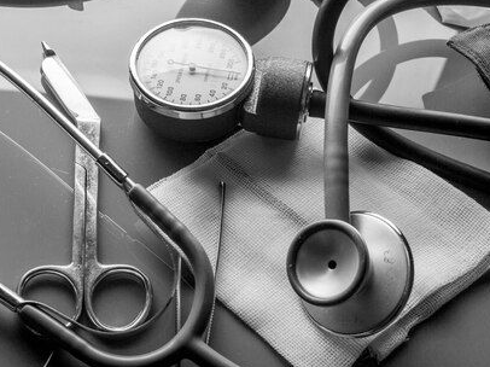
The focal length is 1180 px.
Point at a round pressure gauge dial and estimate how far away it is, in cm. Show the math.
Pixel: (191, 79)
Edges: (149, 124), (234, 31)
Size in pixels = sqrt((234 - 149)^2 + (124 - 31)^2) = 126 px
Actual size: about 6.8 cm
Depth = focal length * actual size / size in pixels = 1180 * 6.8 / 126 = 63.7 cm
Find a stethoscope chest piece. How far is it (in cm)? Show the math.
Pixel: (351, 273)
Edges: (289, 249), (408, 295)
Size in pixels = sqrt((408 - 289)^2 + (295 - 249)^2) = 128 px
Actual size: about 6.1 cm
Depth = focal length * actual size / size in pixels = 1180 * 6.1 / 128 = 56.2 cm
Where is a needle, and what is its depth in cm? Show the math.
Pixel: (204, 68)
Edges: (168, 62), (239, 74)
Size in pixels = sqrt((239 - 168)^2 + (74 - 62)^2) = 72 px
Actual size: about 3.9 cm
Depth = focal length * actual size / size in pixels = 1180 * 3.9 / 72 = 63.9 cm
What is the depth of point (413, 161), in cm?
63.0
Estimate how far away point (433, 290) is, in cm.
58.6
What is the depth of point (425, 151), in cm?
62.6
